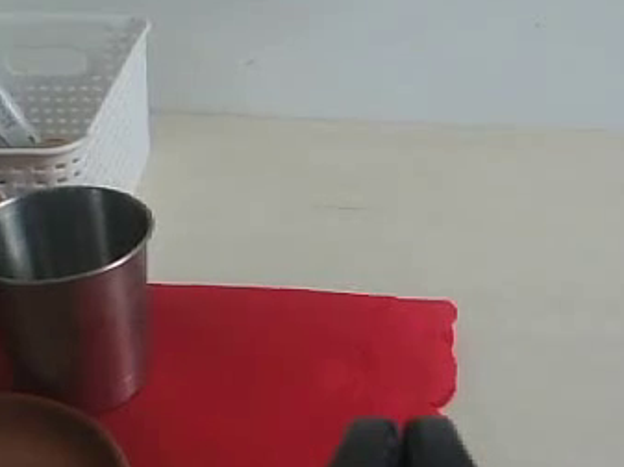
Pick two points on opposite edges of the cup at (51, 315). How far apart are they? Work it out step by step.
Real span ≈ 9.2 cm
Edge pixels: (48, 395), (57, 188)
Span in pixels = √((57 - 48)² + (395 - 188)²) = 207 px
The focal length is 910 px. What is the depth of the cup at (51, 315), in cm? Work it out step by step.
Depth = focal length × real span / span in pixels = 910 × 9.2 / 207 = 40.4 cm
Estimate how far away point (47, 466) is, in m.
0.36
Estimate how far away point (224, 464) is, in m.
0.37
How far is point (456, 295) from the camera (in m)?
0.50
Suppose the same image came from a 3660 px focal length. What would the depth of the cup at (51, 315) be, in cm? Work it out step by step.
Depth = focal length × real span / span in pixels = 3660 × 9.2 / 207 = 162.7 cm
